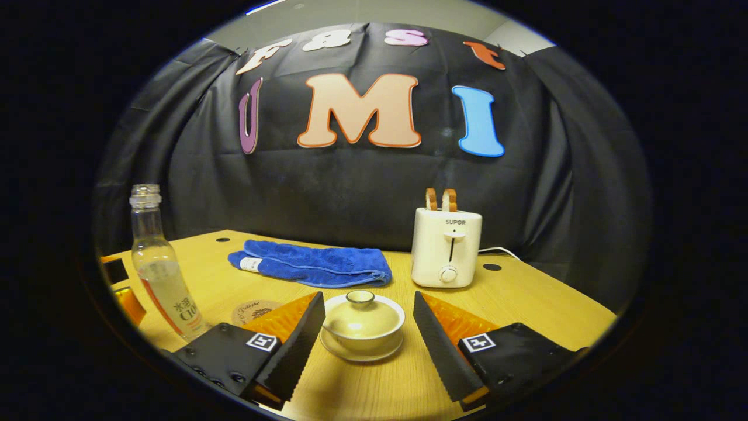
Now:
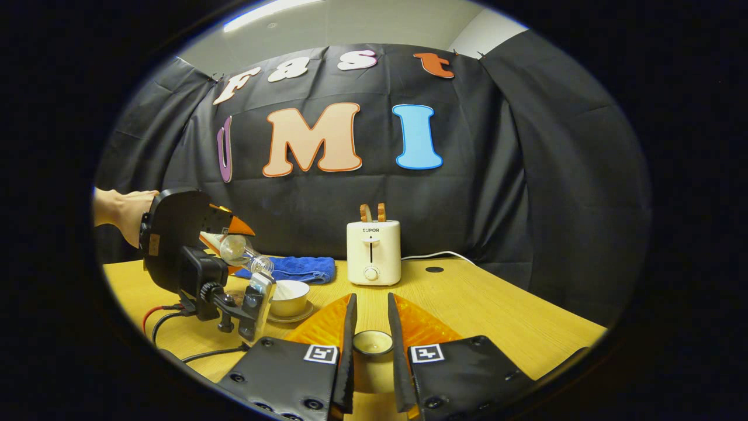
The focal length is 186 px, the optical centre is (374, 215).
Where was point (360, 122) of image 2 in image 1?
[418, 97]
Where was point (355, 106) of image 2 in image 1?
[412, 79]
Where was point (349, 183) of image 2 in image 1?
[404, 162]
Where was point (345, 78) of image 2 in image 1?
[395, 52]
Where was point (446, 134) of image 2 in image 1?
[506, 123]
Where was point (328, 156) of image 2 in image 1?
[381, 129]
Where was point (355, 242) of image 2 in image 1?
[430, 235]
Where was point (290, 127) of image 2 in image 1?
[334, 92]
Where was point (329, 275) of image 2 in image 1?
[388, 275]
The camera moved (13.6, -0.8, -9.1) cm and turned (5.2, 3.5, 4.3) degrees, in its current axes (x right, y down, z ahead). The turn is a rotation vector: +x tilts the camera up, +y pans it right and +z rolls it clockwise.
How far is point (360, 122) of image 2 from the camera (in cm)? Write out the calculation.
Same point in image 1: (418, 97)
Lens distortion: too large to triangulate
Depth by eye ≈ 62.2 cm
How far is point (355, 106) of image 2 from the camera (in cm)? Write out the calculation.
Same point in image 1: (412, 79)
Lens distortion: too large to triangulate
Depth by eye ≈ 61.7 cm
